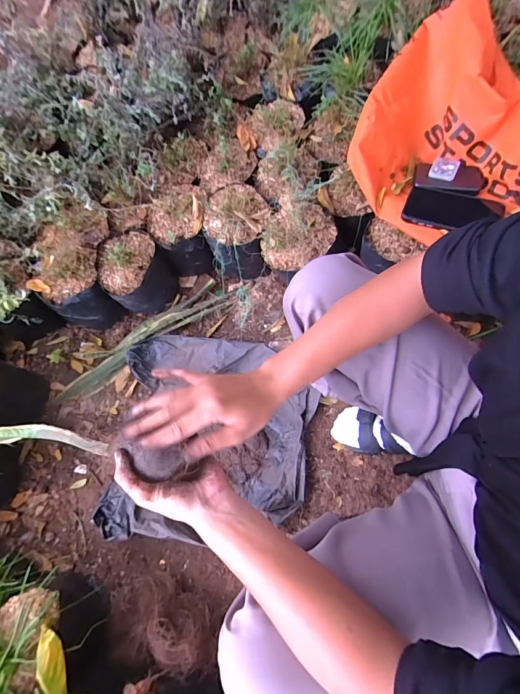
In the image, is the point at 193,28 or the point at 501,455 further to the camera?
the point at 193,28

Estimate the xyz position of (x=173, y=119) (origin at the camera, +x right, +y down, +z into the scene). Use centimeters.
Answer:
(-19.9, -52.4, 79.2)

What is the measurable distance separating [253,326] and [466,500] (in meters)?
0.575

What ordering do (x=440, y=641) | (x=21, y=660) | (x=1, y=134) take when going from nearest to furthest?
(x=440, y=641) → (x=21, y=660) → (x=1, y=134)

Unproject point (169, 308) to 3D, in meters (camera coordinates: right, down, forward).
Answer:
(-0.232, -0.099, 0.882)

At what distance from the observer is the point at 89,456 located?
80.9cm

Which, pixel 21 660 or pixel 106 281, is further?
pixel 106 281

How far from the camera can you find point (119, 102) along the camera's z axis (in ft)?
2.530

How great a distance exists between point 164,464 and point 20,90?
952 millimetres

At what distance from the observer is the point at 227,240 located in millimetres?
738

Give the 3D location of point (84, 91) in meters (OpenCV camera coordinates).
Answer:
(-0.451, -0.655, 0.882)

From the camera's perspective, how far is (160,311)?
88.7 cm

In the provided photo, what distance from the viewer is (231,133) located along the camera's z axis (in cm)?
82.4

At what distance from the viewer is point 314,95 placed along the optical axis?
30.20 inches

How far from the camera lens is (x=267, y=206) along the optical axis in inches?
28.60

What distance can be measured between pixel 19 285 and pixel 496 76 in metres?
0.997

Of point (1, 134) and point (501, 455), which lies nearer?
point (501, 455)

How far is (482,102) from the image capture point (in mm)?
564

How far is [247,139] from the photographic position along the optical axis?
0.810 m

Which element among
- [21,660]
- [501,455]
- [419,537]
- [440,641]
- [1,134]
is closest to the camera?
[501,455]

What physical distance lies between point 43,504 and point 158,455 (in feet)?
2.078

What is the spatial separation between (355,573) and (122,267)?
70.8 centimetres

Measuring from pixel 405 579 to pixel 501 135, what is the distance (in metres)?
0.686
